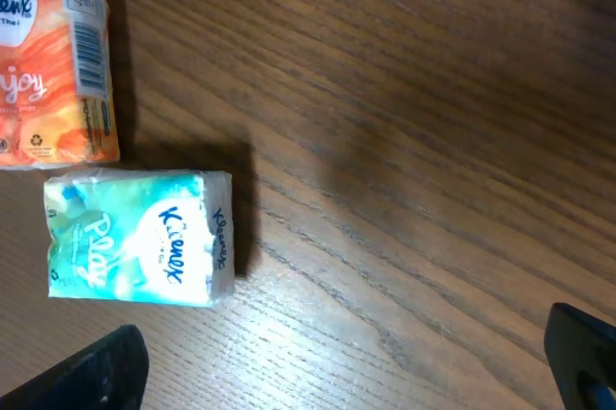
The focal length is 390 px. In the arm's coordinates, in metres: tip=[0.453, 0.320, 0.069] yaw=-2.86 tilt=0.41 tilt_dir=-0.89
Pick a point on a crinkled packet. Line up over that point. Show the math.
Crinkled packet: at (31, 33)
Spot straight below the gripper: (363, 279)
Error right in the image ≈ -0.128 m
Error up in the image ≈ 0.100 m
Image right, in the arm's axes = (cos(yaw), sin(yaw)) = (cos(-2.86), sin(-2.86)) = (-0.961, -0.278)
Image up, in the arm's axes = (-sin(yaw), cos(yaw)) = (0.278, -0.961)
Move = error right × image right + error up × image up = -0.128 × (-0.961, -0.278) + 0.100 × (0.278, -0.961) = (0.151, -0.061) m
Target = tip + move = (0.453, 0.320) + (0.151, -0.061) = (0.604, 0.259) m
Distance to move = √(0.151² + (-0.061)²) = 0.163 m
Already lined up (within 0.02 m)? 0.163 ≥ 0.02, so no
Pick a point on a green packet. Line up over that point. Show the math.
Green packet: at (141, 225)
Spot straight below the gripper: (363, 279)
Error right in the image ≈ -0.080 m
Error up in the image ≈ 0.025 m
Image right, in the arm's axes = (cos(yaw), sin(yaw)) = (cos(-2.86), sin(-2.86)) = (-0.961, -0.278)
Image up, in the arm's axes = (-sin(yaw), cos(yaw)) = (0.278, -0.961)
Move = error right × image right + error up × image up = -0.080 × (-0.961, -0.278) + 0.025 × (0.278, -0.961) = (0.084, -0.002) m
Target = tip + move = (0.453, 0.320) + (0.084, -0.002) = (0.537, 0.318) m
Distance to move = √(0.084² + (-0.002)²) = 0.084 m
Already lined up (within 0.02 m)? 0.084 ≥ 0.02, so no
